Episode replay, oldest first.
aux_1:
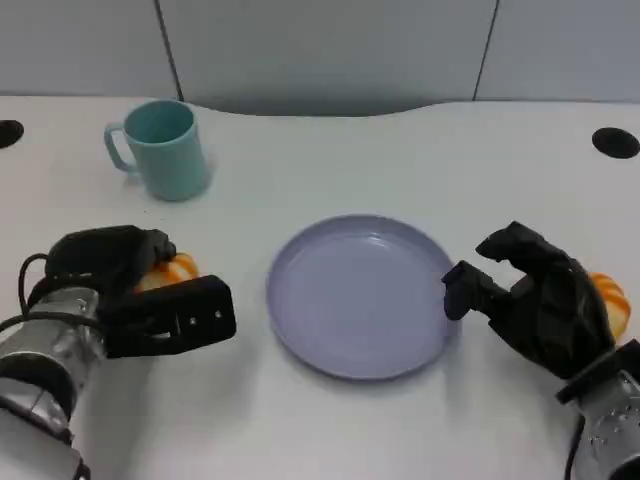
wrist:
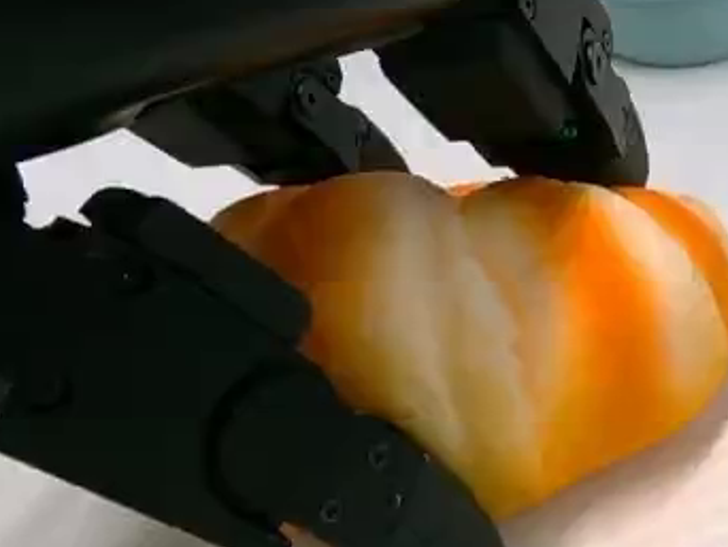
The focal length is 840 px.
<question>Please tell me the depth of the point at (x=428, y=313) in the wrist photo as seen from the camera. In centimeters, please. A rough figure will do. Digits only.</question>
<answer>12</answer>
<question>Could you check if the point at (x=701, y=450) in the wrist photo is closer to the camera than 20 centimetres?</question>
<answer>yes</answer>
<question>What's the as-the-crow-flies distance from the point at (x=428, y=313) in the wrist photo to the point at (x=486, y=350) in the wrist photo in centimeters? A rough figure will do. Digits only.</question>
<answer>1</answer>
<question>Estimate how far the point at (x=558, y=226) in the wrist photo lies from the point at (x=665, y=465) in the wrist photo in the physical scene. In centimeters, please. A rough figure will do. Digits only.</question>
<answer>5</answer>
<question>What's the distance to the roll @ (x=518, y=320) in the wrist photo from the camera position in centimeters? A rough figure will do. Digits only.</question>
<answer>12</answer>
